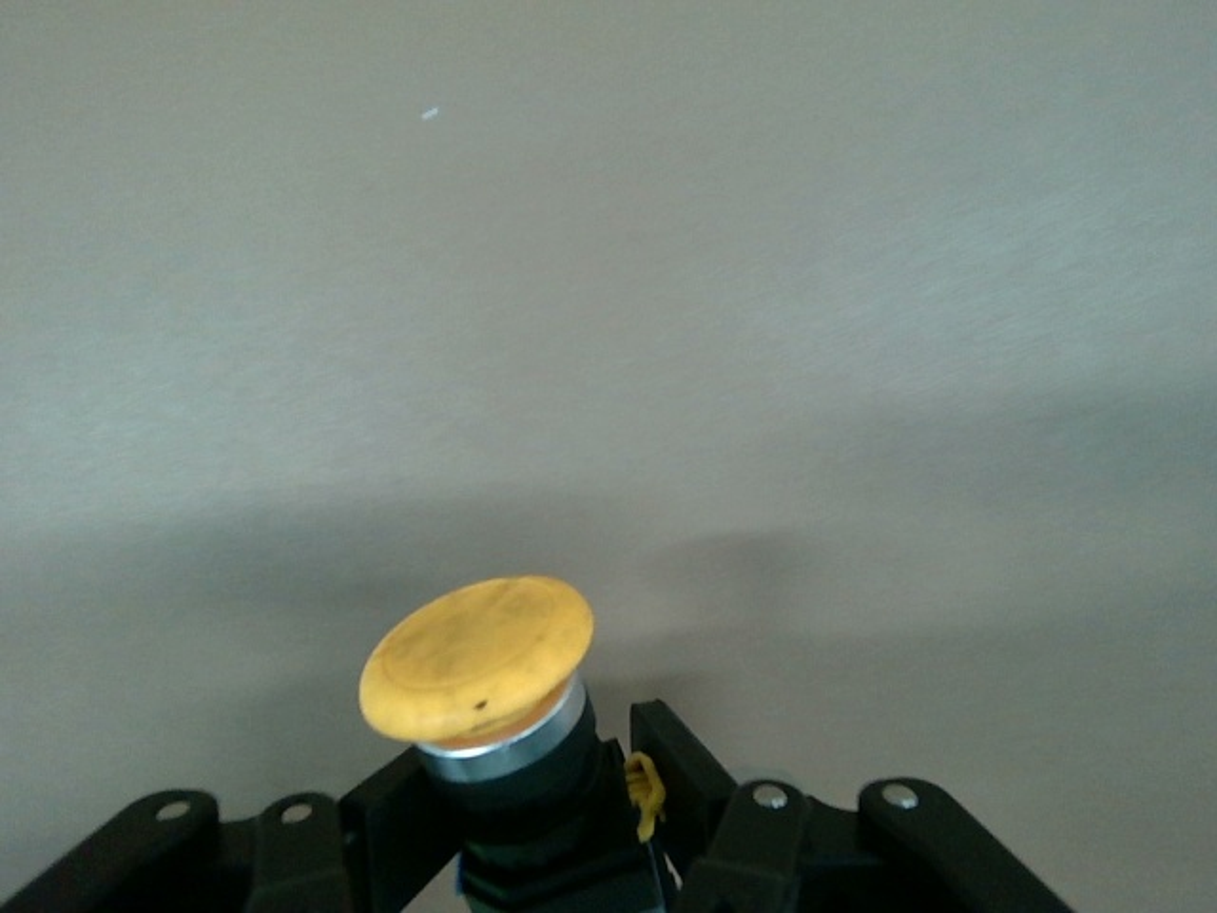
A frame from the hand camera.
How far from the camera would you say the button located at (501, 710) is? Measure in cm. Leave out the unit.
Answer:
11.0
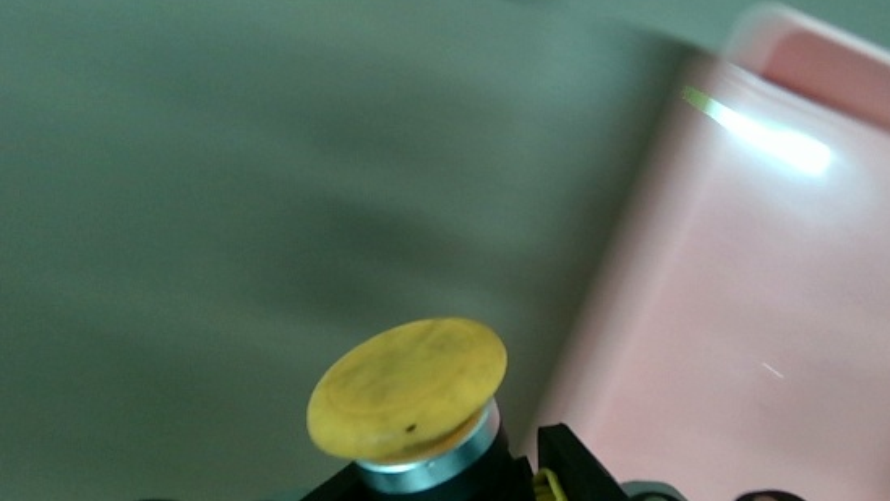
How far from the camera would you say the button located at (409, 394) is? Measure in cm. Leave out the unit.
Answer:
11.8
